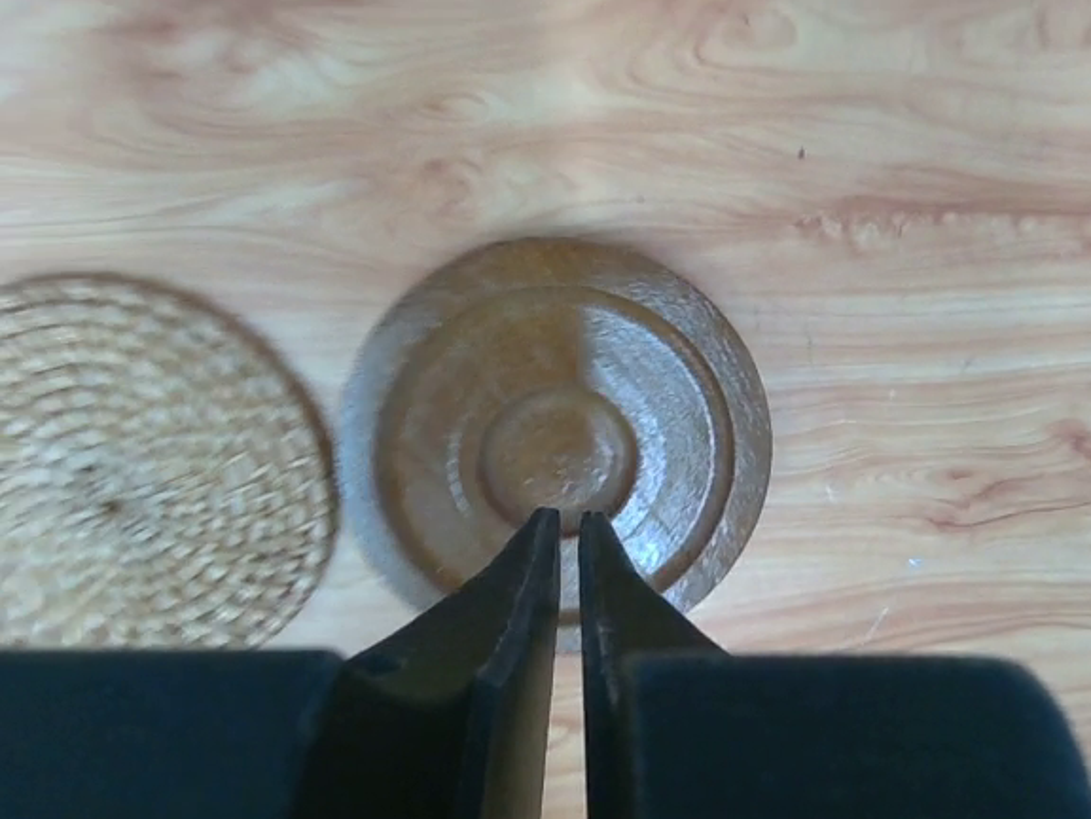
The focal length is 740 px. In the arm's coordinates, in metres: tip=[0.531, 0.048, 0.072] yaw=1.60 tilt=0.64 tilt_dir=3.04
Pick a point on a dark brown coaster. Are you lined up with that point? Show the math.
Dark brown coaster: at (550, 372)
Going straight down, the gripper lands at: (559, 470)
Offset right in the image ≈ -0.002 m
Offset up in the image ≈ 0.025 m
Image right, in the arm's axes = (cos(yaw), sin(yaw)) = (cos(1.60), sin(1.60)) = (-0.029, 1.000)
Image up, in the arm's axes = (-sin(yaw), cos(yaw)) = (-1.000, -0.029)
Move = offset right × image right + offset up × image up = -0.002 × (-0.029, 1.000) + 0.025 × (-1.000, -0.029) = (-0.025, -0.003) m
Target = tip + move = (0.531, 0.048) + (-0.025, -0.003) = (0.506, 0.045) m
Length of the move = √((-0.025)² + (-0.003)²) = 0.025 m
Lined up (within 0.02 m)? 0.025 ≥ 0.02, so no
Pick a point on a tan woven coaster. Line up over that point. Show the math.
Tan woven coaster: at (171, 503)
Going straight down, the gripper lands at: (559, 470)
Offset right in the image ≈ -0.098 m
Offset up in the image ≈ -0.006 m
Image right, in the arm's axes = (cos(yaw), sin(yaw)) = (cos(1.60), sin(1.60)) = (-0.029, 1.000)
Image up, in the arm's axes = (-sin(yaw), cos(yaw)) = (-1.000, -0.029)
Move = offset right × image right + offset up × image up = -0.098 × (-0.029, 1.000) + (-0.006) × (-1.000, -0.029) = (0.009, -0.098) m
Target = tip + move = (0.531, 0.048) + (0.009, -0.098) = (0.540, -0.050) m
Length of the move = √(0.009² + (-0.098)²) = 0.098 m
Already lined up (within 0.02 m)? 0.098 ≥ 0.02, so no
